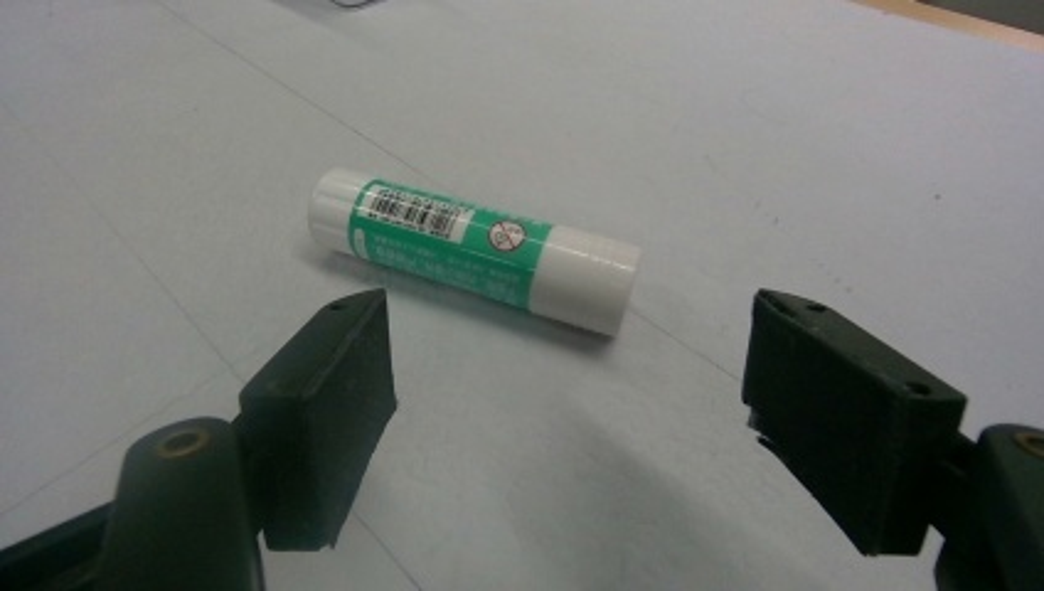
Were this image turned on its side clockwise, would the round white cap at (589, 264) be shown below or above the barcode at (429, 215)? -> below
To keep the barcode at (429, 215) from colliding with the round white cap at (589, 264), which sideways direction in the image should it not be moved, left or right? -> right
